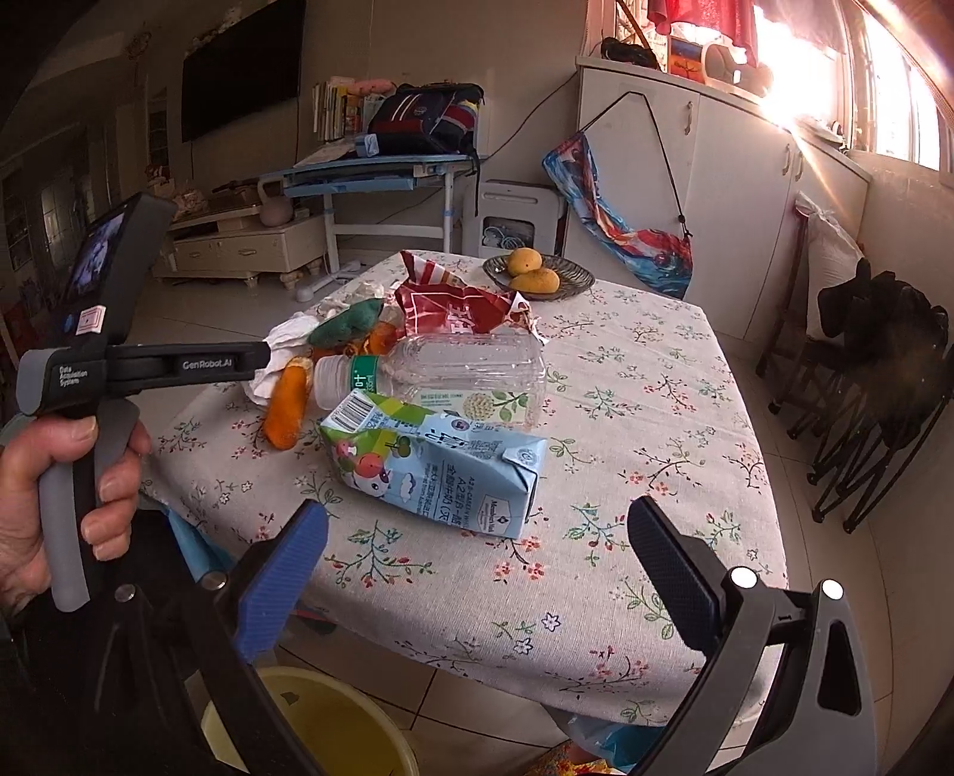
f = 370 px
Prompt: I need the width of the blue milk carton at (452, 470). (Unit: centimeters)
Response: 6.1 cm wide.

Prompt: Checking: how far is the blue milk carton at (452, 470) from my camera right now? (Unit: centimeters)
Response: 18.6 cm or so.

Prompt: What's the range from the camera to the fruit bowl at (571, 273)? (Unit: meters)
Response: Estimated at 0.508 m.

